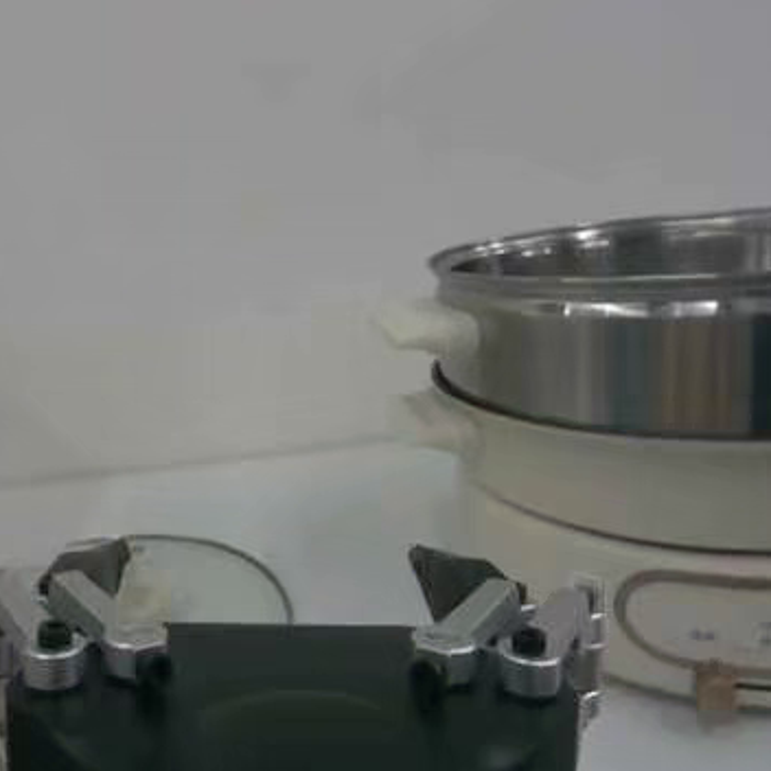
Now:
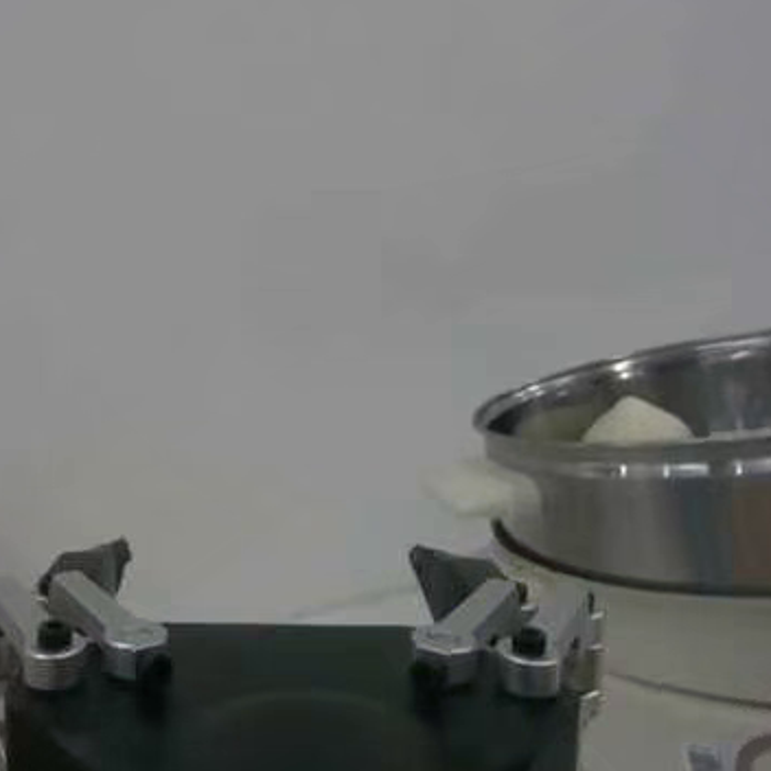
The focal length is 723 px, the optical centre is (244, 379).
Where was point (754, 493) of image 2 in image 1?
[687, 335]
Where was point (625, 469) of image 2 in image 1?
[569, 309]
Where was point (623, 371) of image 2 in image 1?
[587, 239]
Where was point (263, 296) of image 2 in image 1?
[238, 130]
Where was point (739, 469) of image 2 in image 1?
[677, 311]
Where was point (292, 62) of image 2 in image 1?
out of view
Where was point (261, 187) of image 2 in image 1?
[249, 8]
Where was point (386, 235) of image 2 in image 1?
[374, 78]
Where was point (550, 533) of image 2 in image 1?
[485, 374]
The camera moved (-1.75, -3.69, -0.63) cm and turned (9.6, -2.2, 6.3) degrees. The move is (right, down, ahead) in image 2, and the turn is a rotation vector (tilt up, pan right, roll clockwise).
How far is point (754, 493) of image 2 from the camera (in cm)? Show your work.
Match in image 1: (687, 335)
Lens distortion: small
Without the rotation = (687, 335) rotated by (-9.6, 2.2, -6.3) degrees = (724, 405)
Parallax in y = 405 - 493 = -88 px
Pixels from centre = 405 - 379 = 26 px
Depth = (focal length * move down - pixels from centre * move ahead) / parallax = (723 * (-3.69) - 26 * (-0.63)) / (-88) = (-2667.87 - (-16.38)) / (-88) = -2651.49 / (-88) = 30.1 cm
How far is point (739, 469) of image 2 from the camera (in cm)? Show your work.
Match in image 1: (677, 311)
Lens distortion: small
Without the rotation = (677, 311) rotated by (-9.6, 2.2, -6.3) degrees = (709, 383)
Parallax in y = 383 - 469 = -86 px
Pixels from centre = 383 - 379 = 4 px
Depth = (focal length * move down - pixels from centre * move ahead) / parallax = (723 * (-3.69) - 4 * (-0.63)) / (-86) = (-2667.87 - (-2.52)) / (-86) = -2665.35 / (-86) = 31.0 cm
